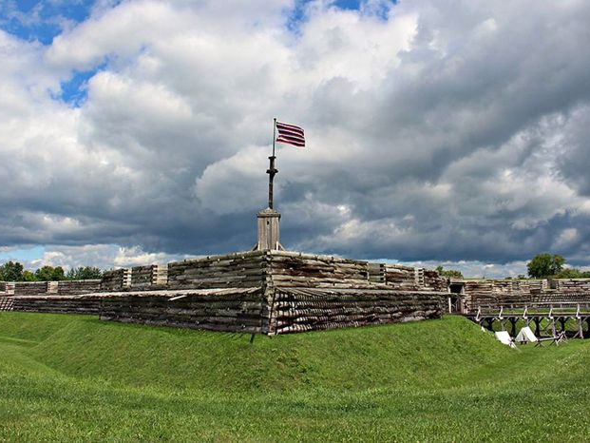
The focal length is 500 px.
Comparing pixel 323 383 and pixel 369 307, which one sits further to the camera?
pixel 369 307

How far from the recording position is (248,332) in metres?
18.1

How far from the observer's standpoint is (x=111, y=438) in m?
8.47

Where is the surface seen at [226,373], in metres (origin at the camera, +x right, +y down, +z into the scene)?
(-2.21, 4.89, 16.00)

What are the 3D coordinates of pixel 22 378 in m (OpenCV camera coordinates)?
(-8.29, 4.78, 14.89)

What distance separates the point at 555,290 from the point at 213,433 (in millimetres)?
58186

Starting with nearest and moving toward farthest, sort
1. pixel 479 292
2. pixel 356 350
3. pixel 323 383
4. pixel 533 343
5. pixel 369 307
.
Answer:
pixel 323 383 < pixel 356 350 < pixel 369 307 < pixel 533 343 < pixel 479 292

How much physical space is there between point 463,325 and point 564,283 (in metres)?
35.7

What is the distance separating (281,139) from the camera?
2341 cm

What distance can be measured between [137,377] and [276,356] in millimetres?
5691

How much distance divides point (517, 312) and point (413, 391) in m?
35.8

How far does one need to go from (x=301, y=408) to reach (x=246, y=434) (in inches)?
135

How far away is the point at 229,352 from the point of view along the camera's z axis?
55.7ft

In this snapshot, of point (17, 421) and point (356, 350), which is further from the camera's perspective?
point (356, 350)

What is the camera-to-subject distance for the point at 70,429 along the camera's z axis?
8.97 m

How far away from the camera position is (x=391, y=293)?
84.2 feet

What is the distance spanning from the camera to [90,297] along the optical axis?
32644mm

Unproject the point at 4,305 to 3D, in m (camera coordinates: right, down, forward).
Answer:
(-26.54, 7.68, 44.67)

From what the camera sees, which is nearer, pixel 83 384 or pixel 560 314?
pixel 83 384

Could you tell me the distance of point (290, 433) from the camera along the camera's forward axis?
30.9 feet

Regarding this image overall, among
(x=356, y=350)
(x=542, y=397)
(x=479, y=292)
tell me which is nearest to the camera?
(x=542, y=397)

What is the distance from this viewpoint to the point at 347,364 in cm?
1777

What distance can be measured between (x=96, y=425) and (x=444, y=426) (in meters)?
6.73
